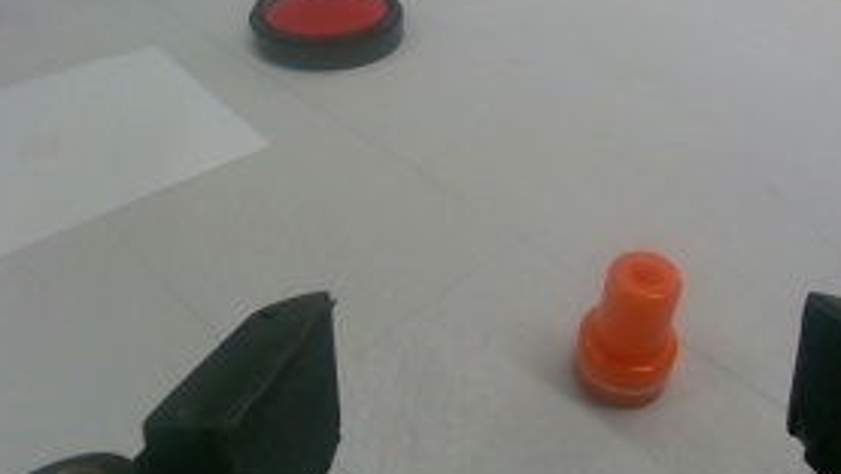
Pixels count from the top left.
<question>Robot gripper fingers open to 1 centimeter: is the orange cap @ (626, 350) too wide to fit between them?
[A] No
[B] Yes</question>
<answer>B</answer>
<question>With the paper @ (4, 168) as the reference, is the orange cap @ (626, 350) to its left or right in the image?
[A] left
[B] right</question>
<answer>B</answer>
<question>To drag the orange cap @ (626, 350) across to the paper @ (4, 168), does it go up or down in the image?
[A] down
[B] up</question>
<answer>B</answer>
